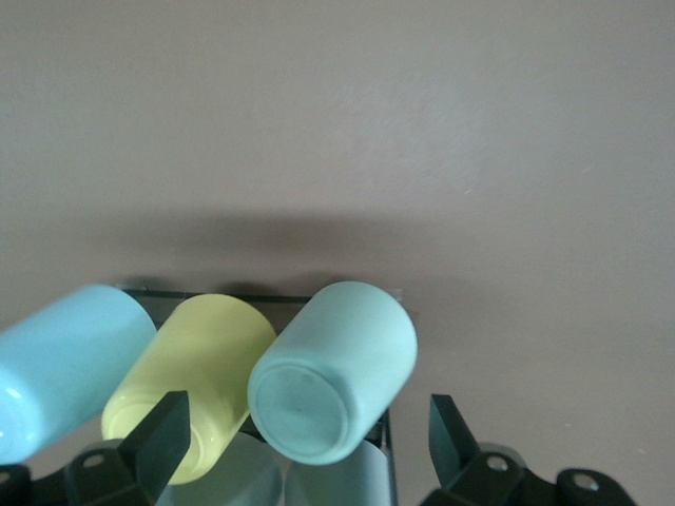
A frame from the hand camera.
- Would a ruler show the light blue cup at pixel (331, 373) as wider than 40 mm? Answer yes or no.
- Yes.
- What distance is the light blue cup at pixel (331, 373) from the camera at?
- 179 mm.
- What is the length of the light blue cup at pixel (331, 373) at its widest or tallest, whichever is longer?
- 102 mm.
